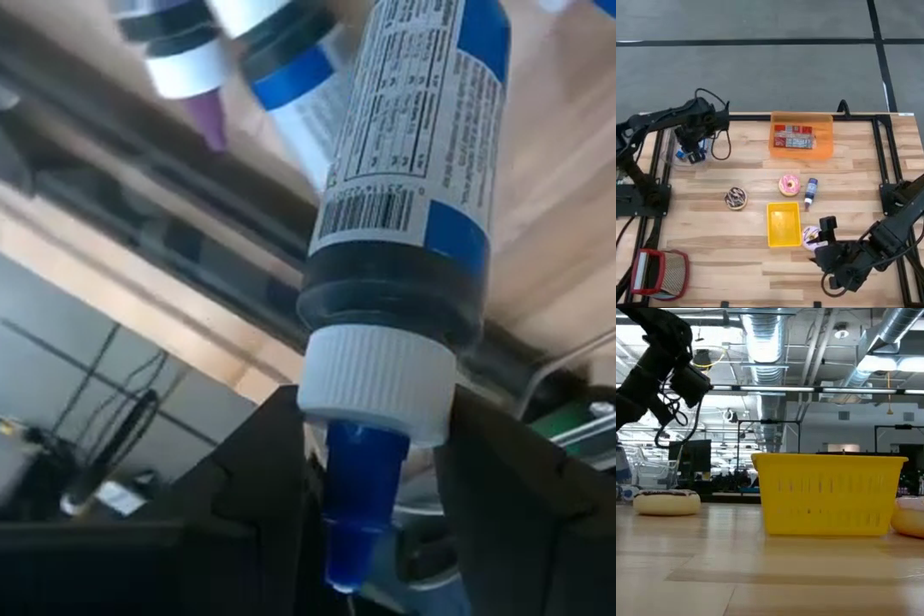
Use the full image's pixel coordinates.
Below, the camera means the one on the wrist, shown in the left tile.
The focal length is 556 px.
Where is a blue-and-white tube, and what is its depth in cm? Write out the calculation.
Pixel: (409, 163)
Opposite edges: (305, 280), (482, 304)
Span in the image = sqrt((482 - 305)**2 + (304 - 280)**2) = 179 px
Real span ~ 3.1 cm
Depth = focal length * real span / span in the image = 556 * 3.1 / 179 = 9.6 cm
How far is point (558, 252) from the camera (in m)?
0.23
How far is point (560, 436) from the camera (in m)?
0.27
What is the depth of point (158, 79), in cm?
18.4
